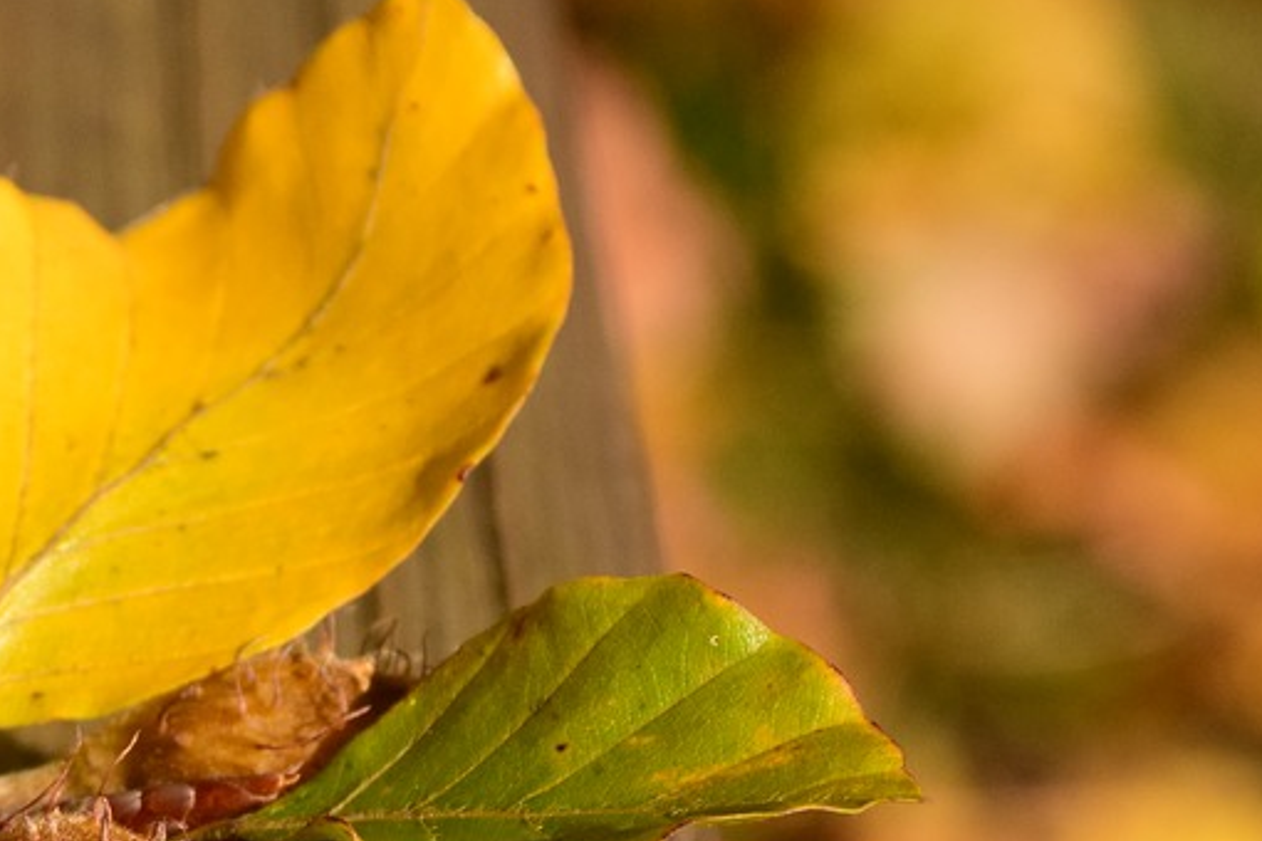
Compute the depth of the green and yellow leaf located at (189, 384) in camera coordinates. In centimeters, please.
Close to 22.7 centimeters.
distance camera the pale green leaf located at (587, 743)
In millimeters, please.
About 203 millimeters.
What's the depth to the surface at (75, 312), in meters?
The depth is 0.225 meters.
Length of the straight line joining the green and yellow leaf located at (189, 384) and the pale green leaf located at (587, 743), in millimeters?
Estimated: 39 millimeters.
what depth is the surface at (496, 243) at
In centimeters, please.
Somewhere near 21.9 centimeters.
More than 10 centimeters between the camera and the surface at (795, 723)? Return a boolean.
true
